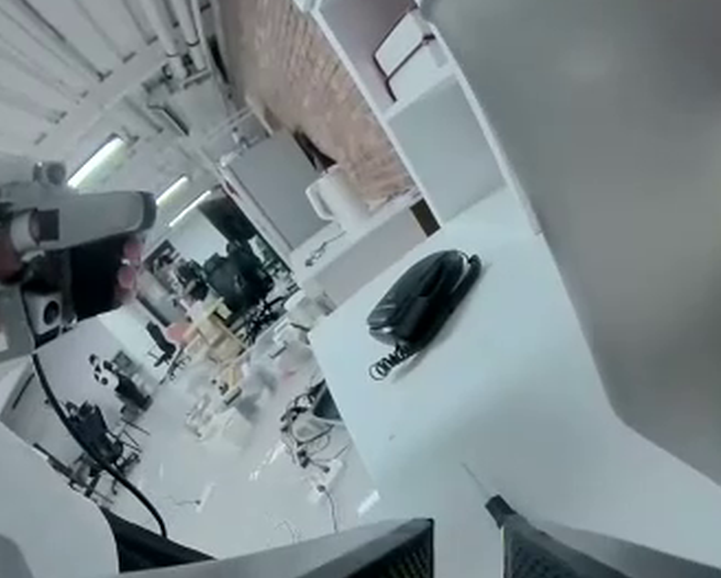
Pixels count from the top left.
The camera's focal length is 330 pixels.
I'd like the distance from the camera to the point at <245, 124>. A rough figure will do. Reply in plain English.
The point at <245, 124> has a depth from the camera of 300 centimetres.
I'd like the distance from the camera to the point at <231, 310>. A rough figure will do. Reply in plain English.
The point at <231, 310> has a depth from the camera of 403 centimetres.
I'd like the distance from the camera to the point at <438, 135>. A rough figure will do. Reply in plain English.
The point at <438, 135> has a depth from the camera of 65 centimetres.
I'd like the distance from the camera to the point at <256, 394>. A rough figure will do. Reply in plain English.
The point at <256, 394> has a depth from the camera of 256 centimetres.
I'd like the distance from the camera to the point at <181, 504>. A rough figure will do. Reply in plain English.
The point at <181, 504> has a depth from the camera of 223 centimetres.
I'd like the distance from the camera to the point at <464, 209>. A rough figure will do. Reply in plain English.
The point at <464, 209> has a depth from the camera of 70 centimetres.
